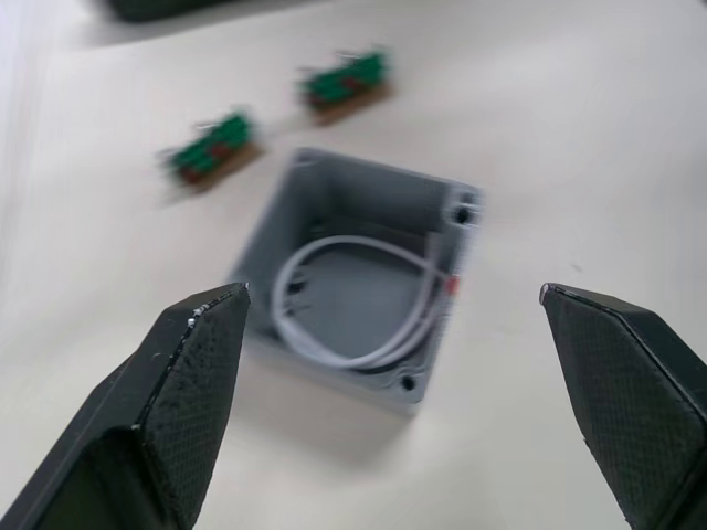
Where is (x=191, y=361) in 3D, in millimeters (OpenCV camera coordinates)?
(-25, 16, 69)

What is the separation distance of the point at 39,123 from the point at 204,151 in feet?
0.390

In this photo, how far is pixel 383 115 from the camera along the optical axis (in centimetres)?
23.2

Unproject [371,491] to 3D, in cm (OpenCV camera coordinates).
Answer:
(0.7, 7.8, 14.5)

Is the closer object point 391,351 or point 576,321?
point 576,321

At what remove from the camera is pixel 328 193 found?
7.36 inches

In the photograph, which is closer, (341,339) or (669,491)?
(669,491)

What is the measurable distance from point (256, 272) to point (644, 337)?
0.128 m

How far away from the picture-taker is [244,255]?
158 mm

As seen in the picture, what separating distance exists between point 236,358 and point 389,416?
0.084 metres

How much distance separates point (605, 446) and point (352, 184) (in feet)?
0.417

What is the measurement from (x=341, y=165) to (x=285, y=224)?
0.111ft

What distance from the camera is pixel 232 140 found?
0.721 feet

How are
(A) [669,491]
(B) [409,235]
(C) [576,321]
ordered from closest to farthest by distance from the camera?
(A) [669,491] < (C) [576,321] < (B) [409,235]

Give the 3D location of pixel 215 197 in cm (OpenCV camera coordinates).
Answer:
(-6.7, -3.1, 21.7)

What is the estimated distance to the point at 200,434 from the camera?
0.233 ft

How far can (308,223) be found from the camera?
0.196 m

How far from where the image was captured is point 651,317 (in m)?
0.073

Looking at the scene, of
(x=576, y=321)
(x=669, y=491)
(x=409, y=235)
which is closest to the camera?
(x=669, y=491)

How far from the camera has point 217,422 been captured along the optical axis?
78 mm

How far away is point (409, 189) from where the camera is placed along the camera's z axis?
166mm

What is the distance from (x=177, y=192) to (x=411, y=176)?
12.5cm

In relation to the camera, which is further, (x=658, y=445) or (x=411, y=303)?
(x=411, y=303)
